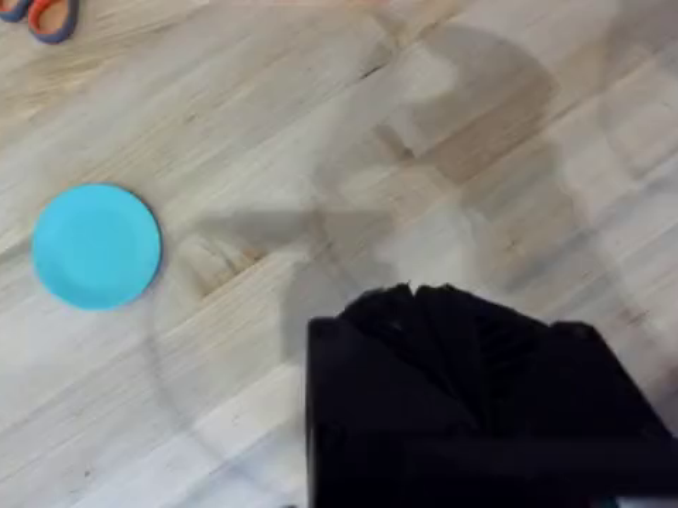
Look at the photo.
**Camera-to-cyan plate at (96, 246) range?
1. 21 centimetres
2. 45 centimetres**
2

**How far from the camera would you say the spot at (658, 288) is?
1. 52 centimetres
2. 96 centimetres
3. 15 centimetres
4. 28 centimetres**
1

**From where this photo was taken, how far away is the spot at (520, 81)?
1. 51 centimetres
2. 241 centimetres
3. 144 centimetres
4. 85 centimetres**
1

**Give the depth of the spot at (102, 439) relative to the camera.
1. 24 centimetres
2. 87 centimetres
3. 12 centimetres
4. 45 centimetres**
4

